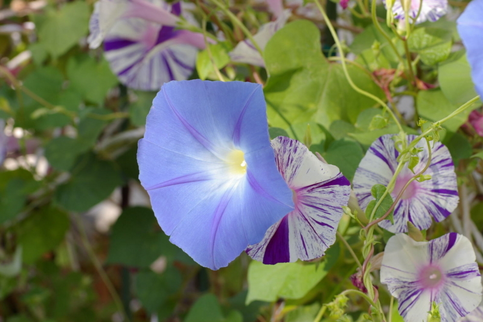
How wide is the green leaf located at [310, 80] from the gripper's point of view?

My estimate is 6.2 centimetres.

Jaw opening for the flower trumpet shape located at [212, 168]?

8.0 centimetres, roughly.

What's the range from the camera to the flower trumpet shape located at [212, 168]?

It's 30.0 centimetres away.

